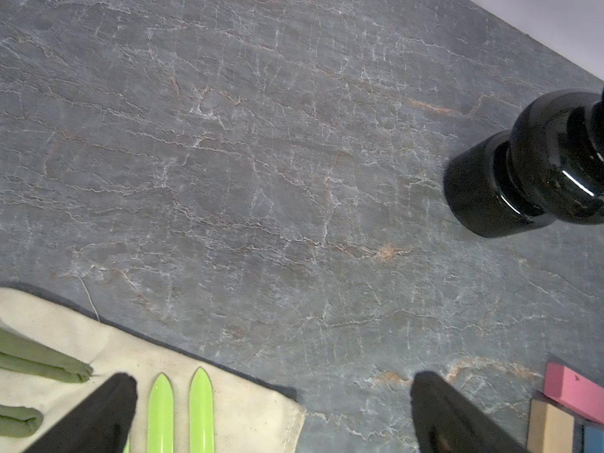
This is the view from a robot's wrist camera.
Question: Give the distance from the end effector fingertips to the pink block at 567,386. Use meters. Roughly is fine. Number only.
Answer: 0.32

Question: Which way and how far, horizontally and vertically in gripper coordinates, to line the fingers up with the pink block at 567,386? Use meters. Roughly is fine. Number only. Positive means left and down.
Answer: -0.27, 0.15

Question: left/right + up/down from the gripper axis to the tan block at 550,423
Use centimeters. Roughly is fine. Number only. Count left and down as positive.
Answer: -24, 16

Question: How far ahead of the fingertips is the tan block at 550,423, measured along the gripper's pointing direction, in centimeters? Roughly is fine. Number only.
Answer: 9

